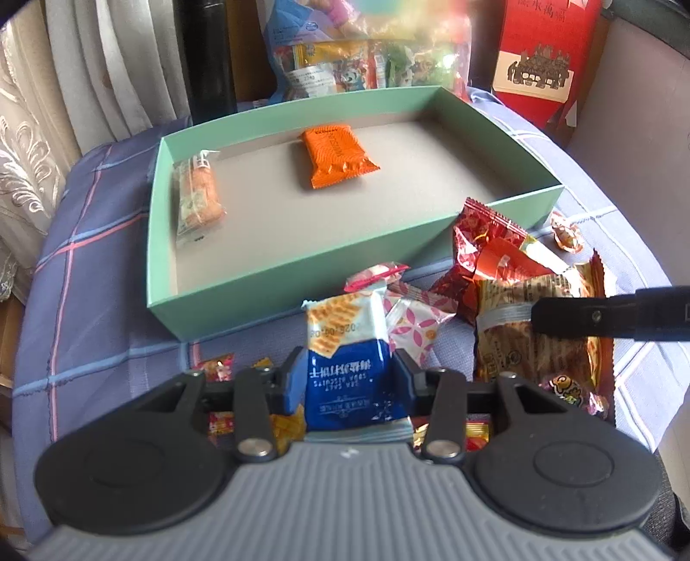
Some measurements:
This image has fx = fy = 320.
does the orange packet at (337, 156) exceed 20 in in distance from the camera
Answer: No
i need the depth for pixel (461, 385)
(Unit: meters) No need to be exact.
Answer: Approximately 0.09 m
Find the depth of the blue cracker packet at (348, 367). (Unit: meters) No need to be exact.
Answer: Approximately 0.14 m
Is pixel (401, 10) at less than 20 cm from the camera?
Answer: No
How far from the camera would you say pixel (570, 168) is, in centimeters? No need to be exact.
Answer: Approximately 39 cm
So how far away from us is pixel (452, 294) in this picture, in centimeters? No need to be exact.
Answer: Approximately 23 cm
